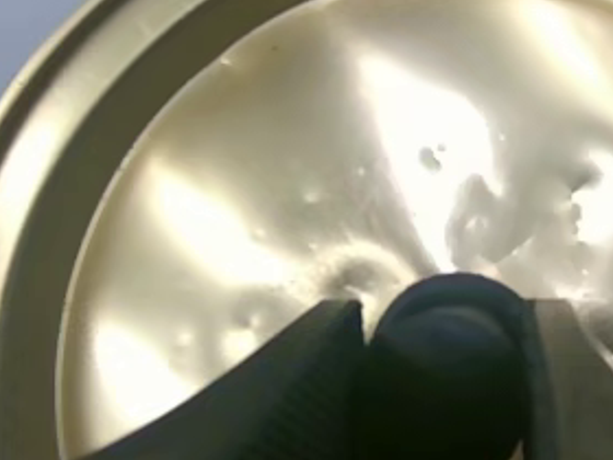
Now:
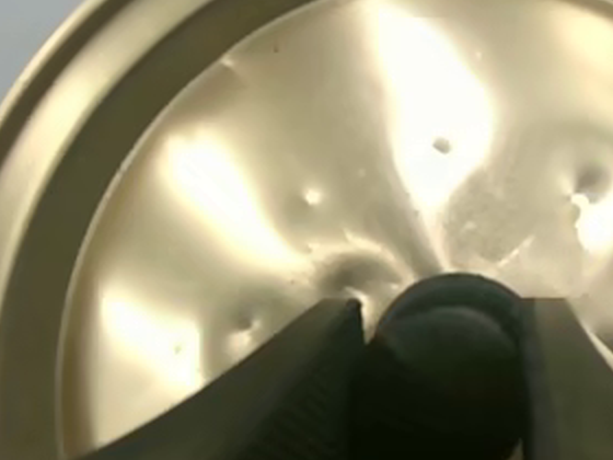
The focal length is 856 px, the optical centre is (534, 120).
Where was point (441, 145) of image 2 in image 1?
moved
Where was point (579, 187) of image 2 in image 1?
moved
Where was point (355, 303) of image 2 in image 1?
moved
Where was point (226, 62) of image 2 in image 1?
moved
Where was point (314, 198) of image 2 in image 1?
moved
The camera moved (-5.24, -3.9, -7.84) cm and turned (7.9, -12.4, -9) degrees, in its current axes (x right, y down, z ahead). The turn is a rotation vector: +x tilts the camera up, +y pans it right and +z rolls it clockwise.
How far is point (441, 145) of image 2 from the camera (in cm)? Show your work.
In image 1: it moved, so can't triangulate
Estimated depth ≈ 14.7 cm
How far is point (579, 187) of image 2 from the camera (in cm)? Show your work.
In image 1: it moved, so can't triangulate
Estimated depth ≈ 14.6 cm
